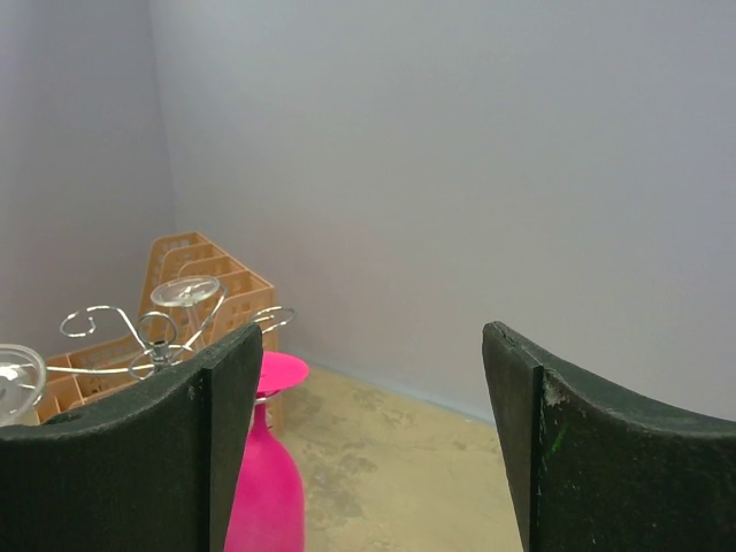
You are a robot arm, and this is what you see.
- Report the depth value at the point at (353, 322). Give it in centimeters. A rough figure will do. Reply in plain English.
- Seen from the camera, the point at (353, 322) lies at a depth of 90 centimeters.
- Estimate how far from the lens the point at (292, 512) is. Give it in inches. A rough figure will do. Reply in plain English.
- Measured from the camera, the point at (292, 512) is 14 inches away.
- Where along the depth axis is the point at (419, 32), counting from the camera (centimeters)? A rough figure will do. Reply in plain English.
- Looking through the camera, the point at (419, 32) is about 66 centimeters away.
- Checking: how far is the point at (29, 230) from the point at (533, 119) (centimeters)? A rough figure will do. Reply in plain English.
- A string stretched from the point at (29, 230) to the point at (533, 119) would measure 85 centimeters.
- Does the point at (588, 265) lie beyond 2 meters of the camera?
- No
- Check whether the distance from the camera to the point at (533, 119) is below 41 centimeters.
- No
